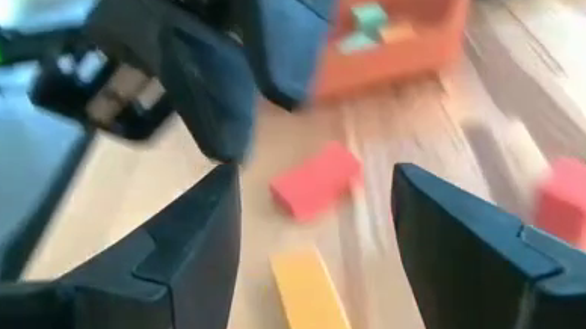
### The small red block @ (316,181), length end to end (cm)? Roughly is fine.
6 centimetres, roughly.

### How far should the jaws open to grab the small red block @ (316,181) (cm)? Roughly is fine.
It's about 4 centimetres across.

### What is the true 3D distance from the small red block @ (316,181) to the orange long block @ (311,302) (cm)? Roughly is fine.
Somewhere around 9 centimetres.

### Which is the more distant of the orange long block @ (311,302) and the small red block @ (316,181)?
The small red block is more distant.

